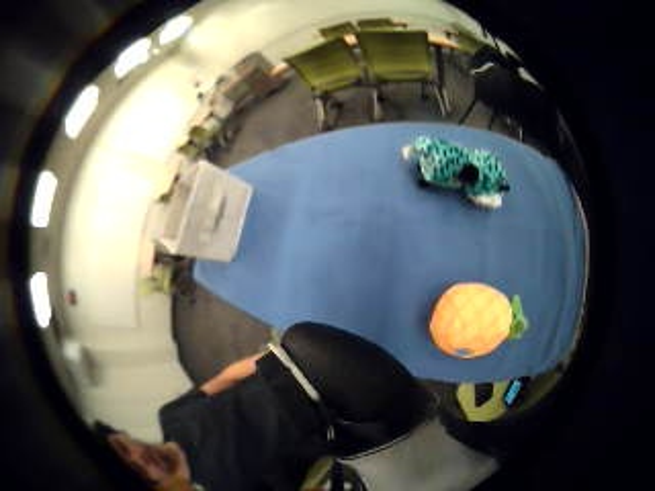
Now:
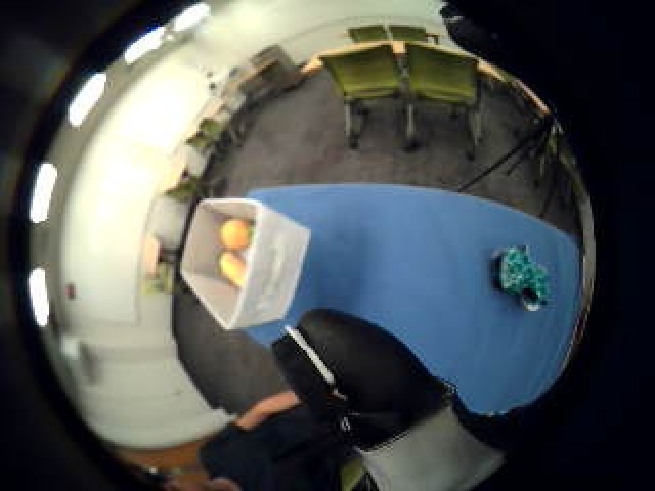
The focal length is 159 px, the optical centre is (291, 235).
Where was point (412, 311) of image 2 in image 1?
[330, 227]
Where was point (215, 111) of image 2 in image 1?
[203, 119]
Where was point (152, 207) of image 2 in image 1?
[148, 212]
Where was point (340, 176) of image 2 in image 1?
hidden
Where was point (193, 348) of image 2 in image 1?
[191, 348]
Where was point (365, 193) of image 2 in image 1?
[291, 146]
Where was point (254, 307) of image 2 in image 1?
[197, 240]
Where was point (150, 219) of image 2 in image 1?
[147, 224]
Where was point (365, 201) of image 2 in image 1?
[291, 152]
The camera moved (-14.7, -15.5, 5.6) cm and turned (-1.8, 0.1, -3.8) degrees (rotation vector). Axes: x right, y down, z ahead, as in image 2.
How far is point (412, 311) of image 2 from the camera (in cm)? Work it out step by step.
In image 1: (330, 227)
Lens distortion: too large to triangulate
Depth ≈ 22.1 cm
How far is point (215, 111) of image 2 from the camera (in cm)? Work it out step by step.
In image 1: (203, 119)
Lens distortion: too large to triangulate
Depth ≈ 185.9 cm
